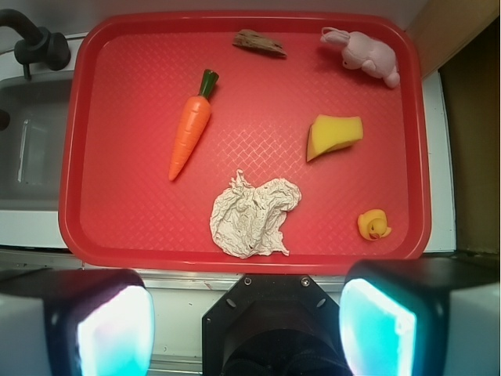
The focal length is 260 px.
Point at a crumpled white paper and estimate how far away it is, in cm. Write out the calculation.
Location: (252, 215)
Edges: (244, 258), (260, 185)
Span in the image = sqrt((260 - 244)^2 + (258 - 185)^2) = 75 px
Physical span: about 8.1 cm
Distance from the camera = focal length * physical span / span in the image = 260 * 8.1 / 75 = 28.1 cm
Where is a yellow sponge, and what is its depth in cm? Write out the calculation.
Location: (333, 135)
Edges: (308, 140), (361, 120)
Span in the image = sqrt((361 - 308)^2 + (140 - 120)^2) = 57 px
Physical span: about 6.3 cm
Distance from the camera = focal length * physical span / span in the image = 260 * 6.3 / 57 = 28.7 cm
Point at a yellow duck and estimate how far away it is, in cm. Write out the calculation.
Location: (373, 225)
Edges: (369, 210), (377, 238)
Span in the image = sqrt((377 - 369)^2 + (238 - 210)^2) = 29 px
Physical span: about 3.0 cm
Distance from the camera = focal length * physical span / span in the image = 260 * 3.0 / 29 = 26.9 cm
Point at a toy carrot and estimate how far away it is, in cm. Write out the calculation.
Location: (191, 126)
Edges: (174, 178), (211, 70)
Span in the image = sqrt((211 - 174)^2 + (178 - 70)^2) = 114 px
Physical span: about 13.2 cm
Distance from the camera = focal length * physical span / span in the image = 260 * 13.2 / 114 = 30.1 cm
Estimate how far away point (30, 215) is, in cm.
31.4
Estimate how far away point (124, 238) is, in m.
0.299
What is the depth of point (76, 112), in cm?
30.1
